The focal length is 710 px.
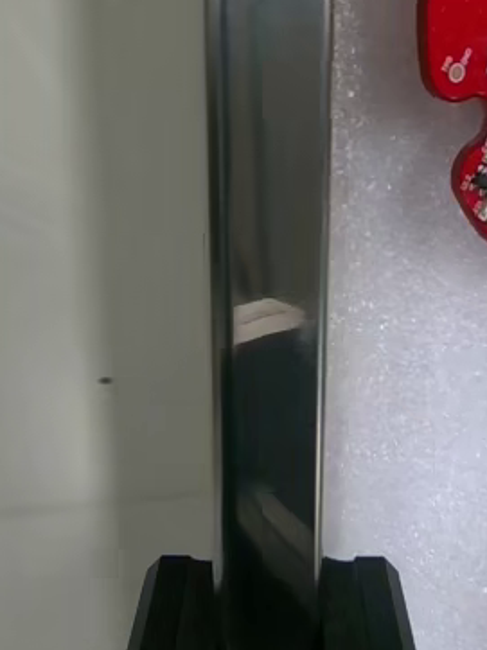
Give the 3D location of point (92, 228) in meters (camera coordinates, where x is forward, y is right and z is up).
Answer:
(0.121, -0.026, 0.017)

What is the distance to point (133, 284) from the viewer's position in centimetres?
12.6

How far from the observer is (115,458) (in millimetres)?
139

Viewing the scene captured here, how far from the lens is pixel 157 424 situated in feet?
0.451

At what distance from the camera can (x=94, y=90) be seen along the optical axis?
11.3 centimetres

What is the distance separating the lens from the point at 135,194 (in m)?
0.120

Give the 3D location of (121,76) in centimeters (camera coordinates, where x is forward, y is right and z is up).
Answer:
(11.3, -2.0, 4.1)

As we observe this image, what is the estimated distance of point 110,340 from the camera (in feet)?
0.425

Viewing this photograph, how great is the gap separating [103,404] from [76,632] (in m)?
0.051

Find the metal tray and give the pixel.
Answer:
(268,200)

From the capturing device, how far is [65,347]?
129 mm

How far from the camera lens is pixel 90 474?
5.48 inches

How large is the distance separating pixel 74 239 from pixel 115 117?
0.022m
